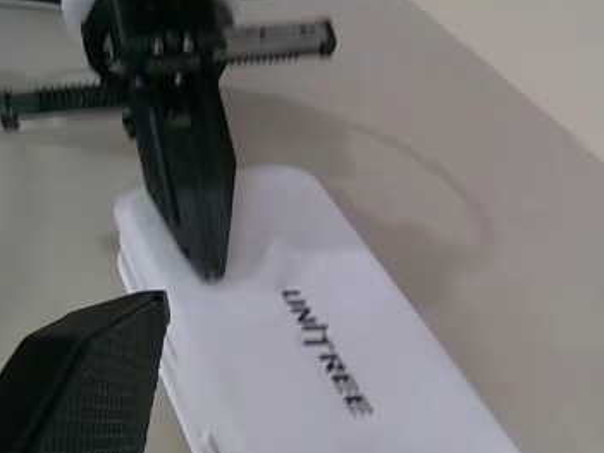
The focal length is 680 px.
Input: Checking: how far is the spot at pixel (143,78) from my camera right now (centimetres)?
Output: 24.0
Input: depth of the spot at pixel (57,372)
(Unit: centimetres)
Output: 7.1
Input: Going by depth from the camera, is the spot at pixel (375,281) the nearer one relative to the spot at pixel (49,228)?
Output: Yes.
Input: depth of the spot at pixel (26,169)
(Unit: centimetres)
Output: 31.4
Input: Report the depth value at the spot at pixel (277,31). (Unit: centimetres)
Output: 24.4
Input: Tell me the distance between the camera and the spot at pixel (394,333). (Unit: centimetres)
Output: 23.0
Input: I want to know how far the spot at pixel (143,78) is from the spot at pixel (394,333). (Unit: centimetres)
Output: 12.3
